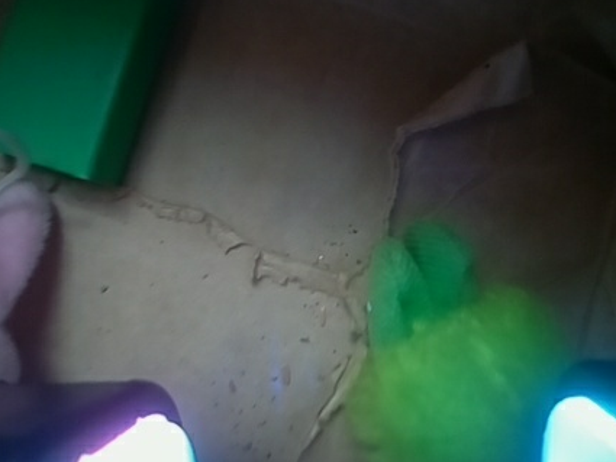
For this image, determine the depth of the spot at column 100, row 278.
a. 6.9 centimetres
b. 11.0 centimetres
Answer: b
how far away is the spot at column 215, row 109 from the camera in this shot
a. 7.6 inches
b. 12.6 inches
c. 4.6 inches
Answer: c
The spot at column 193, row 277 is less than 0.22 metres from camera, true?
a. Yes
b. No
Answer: a
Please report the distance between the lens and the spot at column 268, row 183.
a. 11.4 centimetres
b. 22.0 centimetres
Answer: a
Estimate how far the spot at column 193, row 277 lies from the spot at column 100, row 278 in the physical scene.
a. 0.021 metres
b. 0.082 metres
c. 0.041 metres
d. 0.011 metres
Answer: a
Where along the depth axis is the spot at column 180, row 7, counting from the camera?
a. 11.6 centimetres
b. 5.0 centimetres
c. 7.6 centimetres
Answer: a
